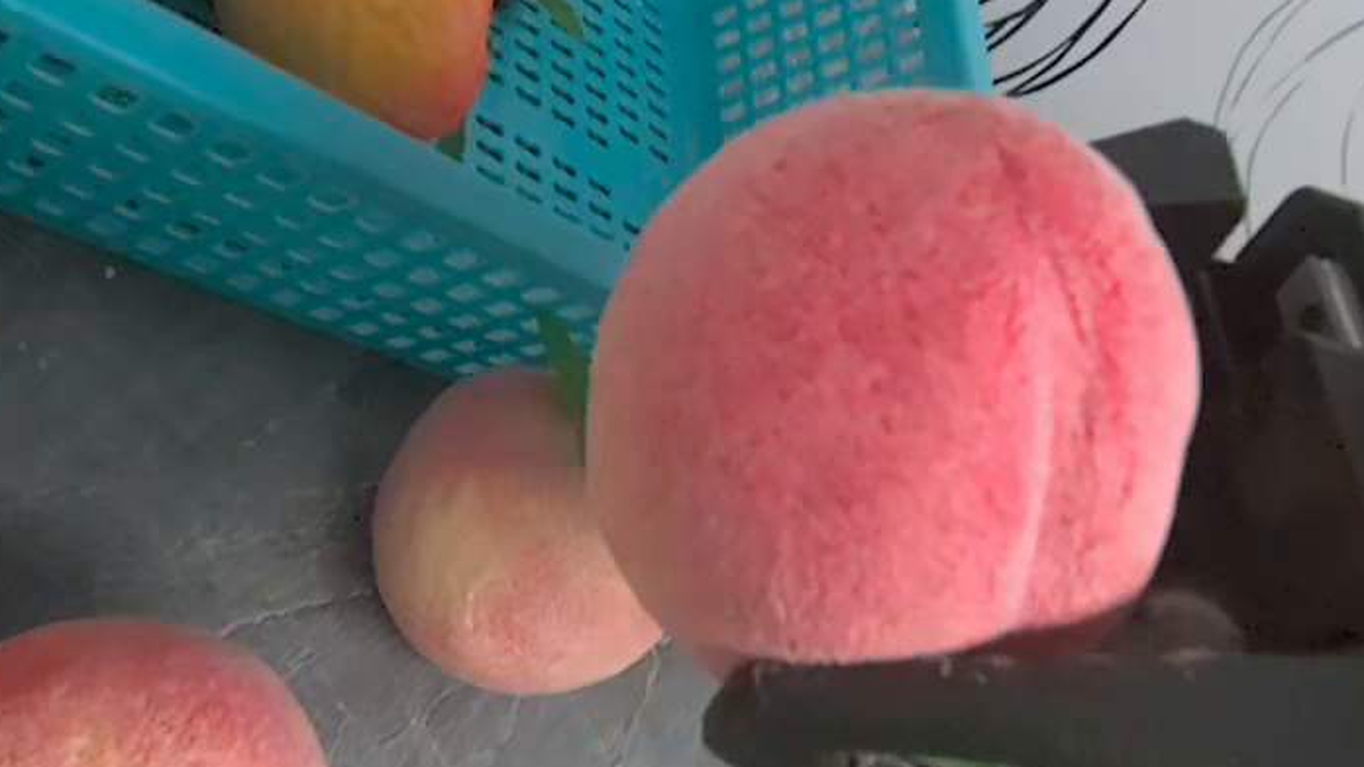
Teleop here, how wide is the pink peach at pixel (901, 332) so I can set the jaws? Round it. -> Best guess: 7 cm.
Guess how far the pink peach at pixel (901, 332) is from the lens. Round it. -> 13 cm or so.
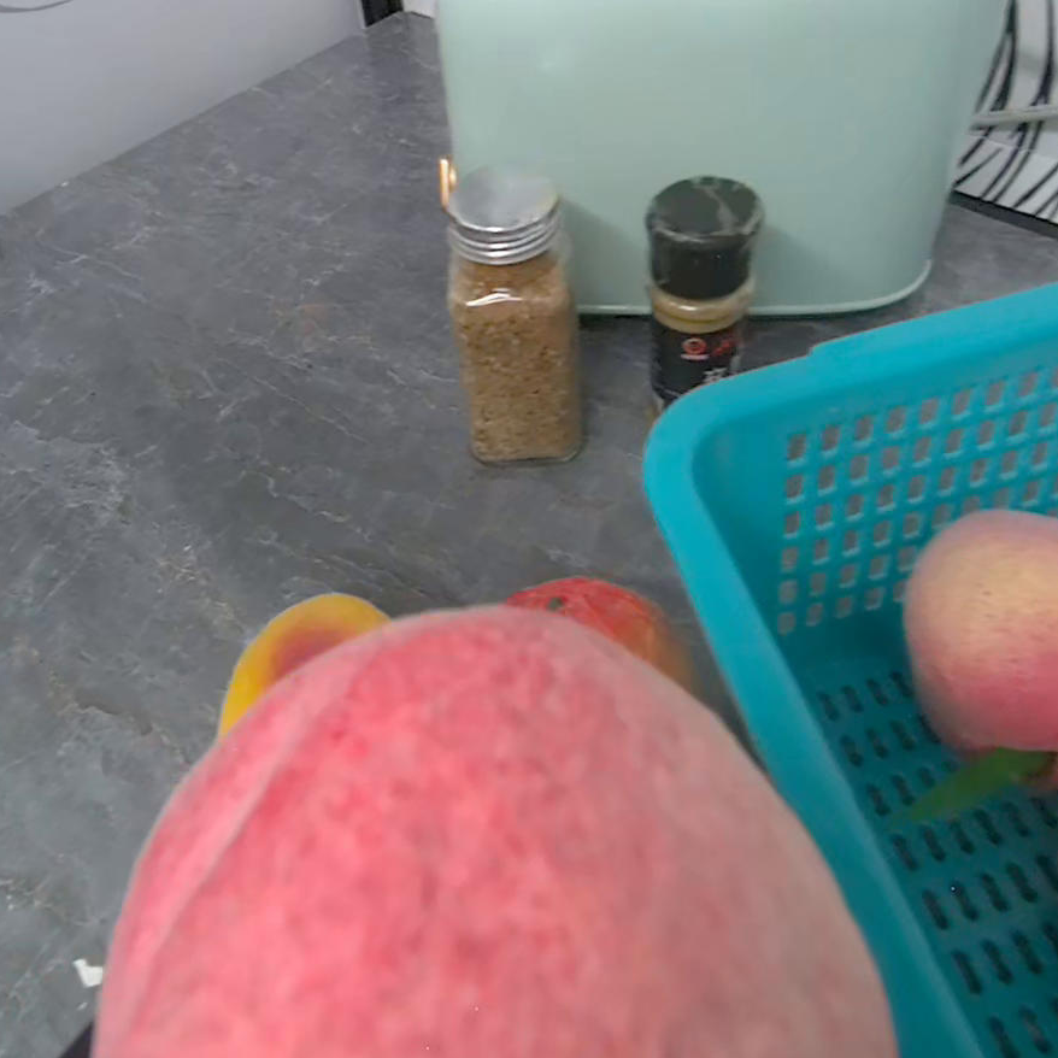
Teleop here, how wide is the jar at pixel (510, 299) so I can set the jaws? Round it. -> Best guess: 5 cm.
Guess how far the pink peach at pixel (1056, 646) is from the lens. Round it. -> 21 cm or so.
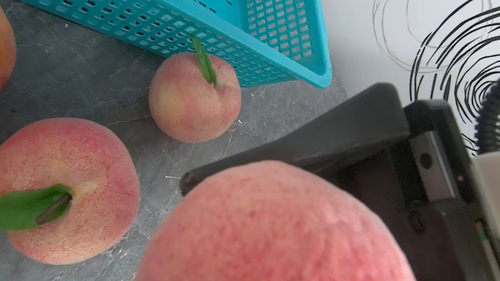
Guess how far the pink peach at pixel (195, 109) is from the lens. Round it. -> 25 cm or so.
